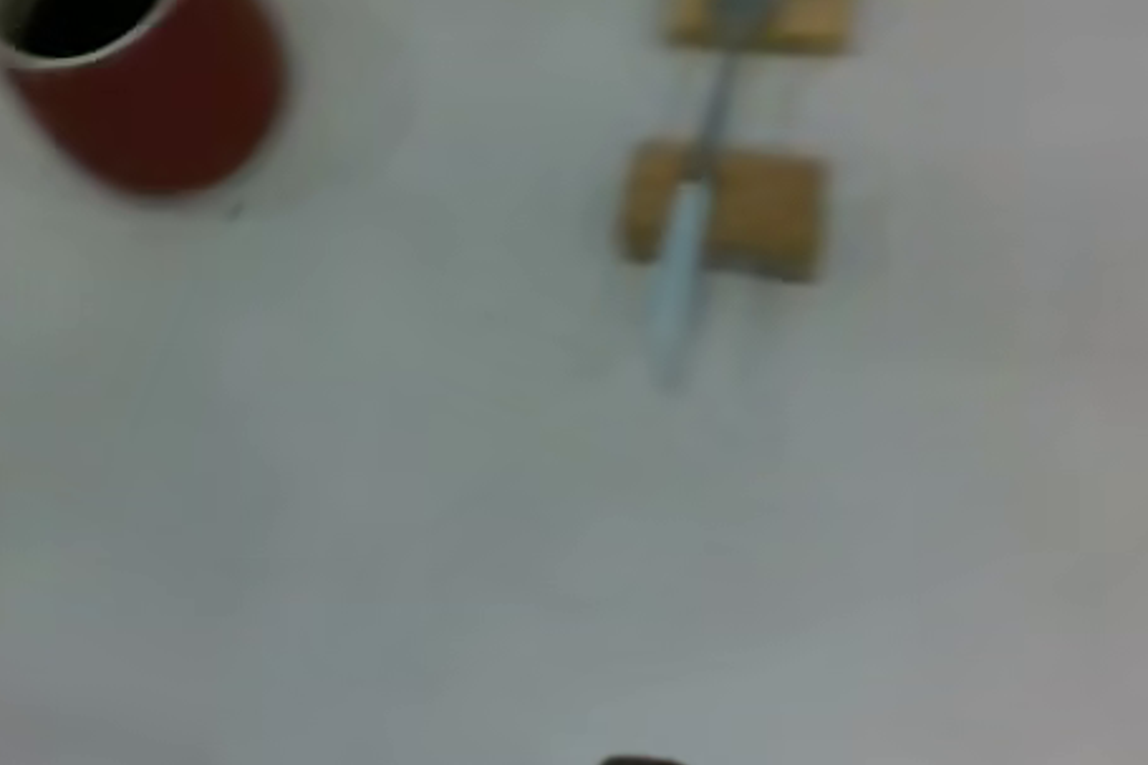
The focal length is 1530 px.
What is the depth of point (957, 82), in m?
0.509
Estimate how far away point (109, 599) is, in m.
0.521
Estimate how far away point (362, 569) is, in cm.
50.3
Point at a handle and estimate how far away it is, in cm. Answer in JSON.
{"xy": [672, 299], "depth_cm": 50.4}
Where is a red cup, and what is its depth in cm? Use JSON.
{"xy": [162, 102], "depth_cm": 49.8}
